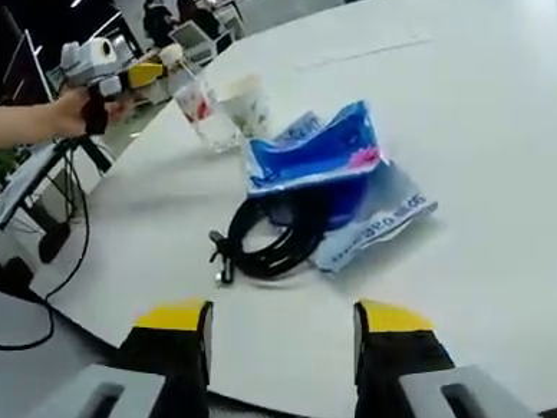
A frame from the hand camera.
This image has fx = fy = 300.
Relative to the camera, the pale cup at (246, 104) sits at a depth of 0.379m.
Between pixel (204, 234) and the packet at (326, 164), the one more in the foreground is the packet at (326, 164).
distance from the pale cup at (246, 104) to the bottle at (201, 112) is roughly 0.073m
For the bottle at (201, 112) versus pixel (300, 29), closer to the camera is the bottle at (201, 112).
